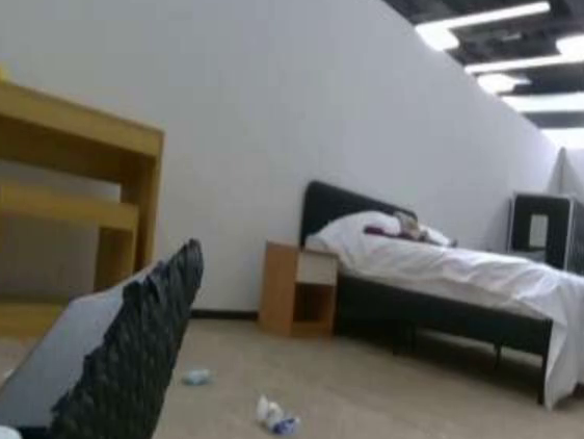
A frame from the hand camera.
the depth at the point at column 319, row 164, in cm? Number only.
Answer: 386.3
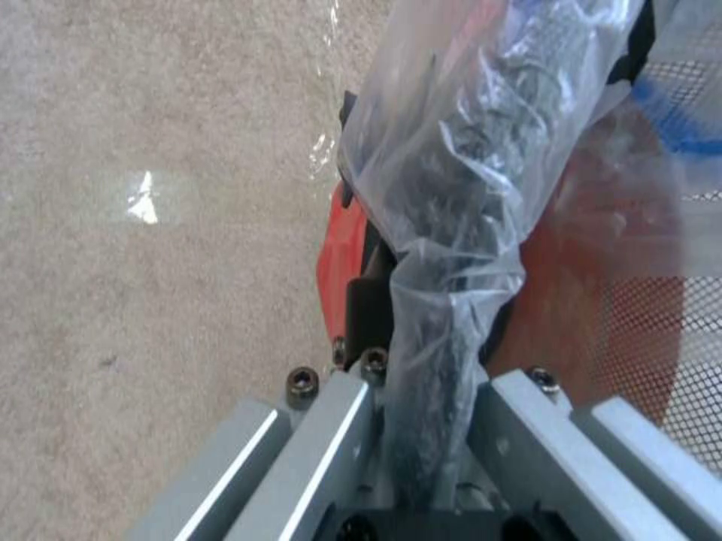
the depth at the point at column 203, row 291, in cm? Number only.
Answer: 39.3
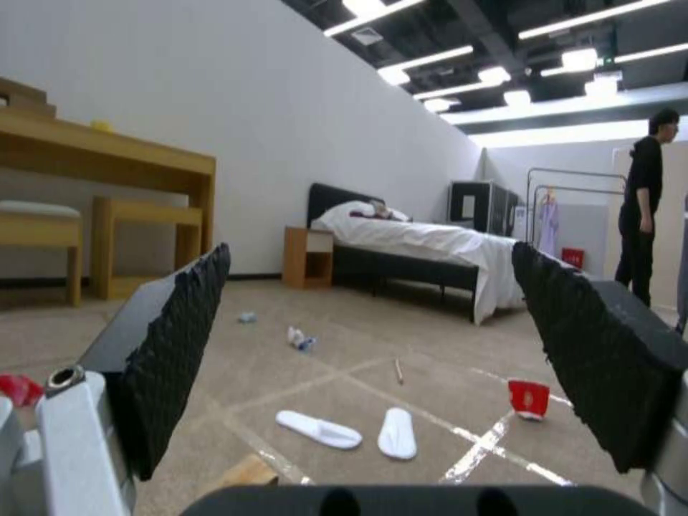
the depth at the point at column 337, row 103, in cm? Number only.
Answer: 405.9
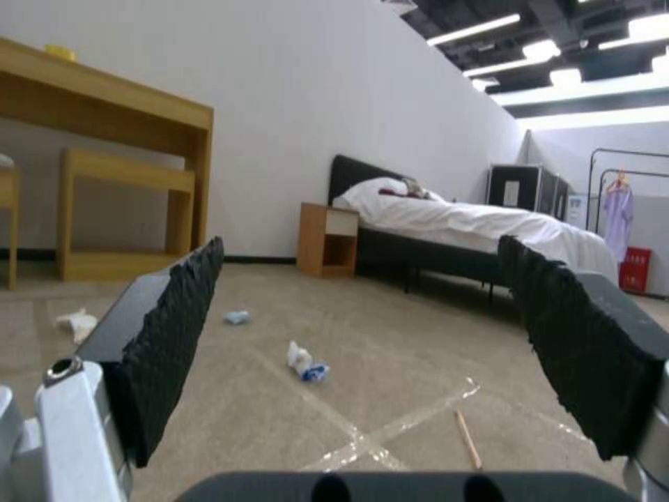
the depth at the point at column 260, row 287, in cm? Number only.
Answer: 202.8
